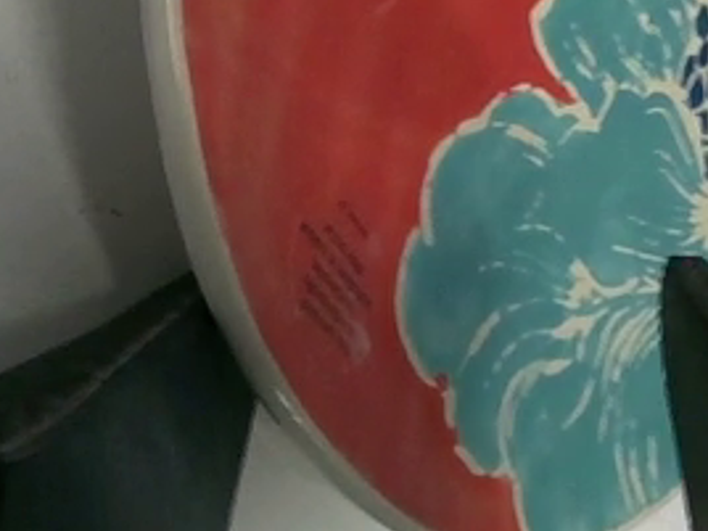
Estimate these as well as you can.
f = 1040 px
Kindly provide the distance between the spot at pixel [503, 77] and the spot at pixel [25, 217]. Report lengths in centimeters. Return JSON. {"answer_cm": 7.8}
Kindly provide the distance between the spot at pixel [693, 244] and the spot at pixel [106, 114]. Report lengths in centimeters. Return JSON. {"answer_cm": 13.7}
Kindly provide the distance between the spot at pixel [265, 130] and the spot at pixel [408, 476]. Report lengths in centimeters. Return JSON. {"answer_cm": 5.6}
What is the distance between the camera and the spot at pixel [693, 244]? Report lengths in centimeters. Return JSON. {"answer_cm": 21.9}
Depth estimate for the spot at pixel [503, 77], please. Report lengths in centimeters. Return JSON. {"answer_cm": 16.7}
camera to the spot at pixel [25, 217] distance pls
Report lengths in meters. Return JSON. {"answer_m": 0.129}
